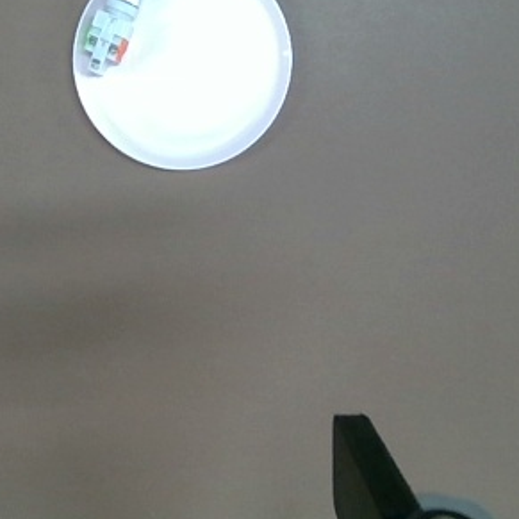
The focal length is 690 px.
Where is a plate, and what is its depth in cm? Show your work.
Location: (197, 88)
Opposite edges: (74, 58), (291, 58)
Size in the image = 291 − 74 = 217 px
True size ≈ 18.3 cm
Distance from the camera = focal length × true size / size in the image = 690 × 18.3 / 217 = 58.2 cm
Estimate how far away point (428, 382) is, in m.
0.625
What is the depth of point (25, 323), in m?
0.629
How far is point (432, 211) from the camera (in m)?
0.606
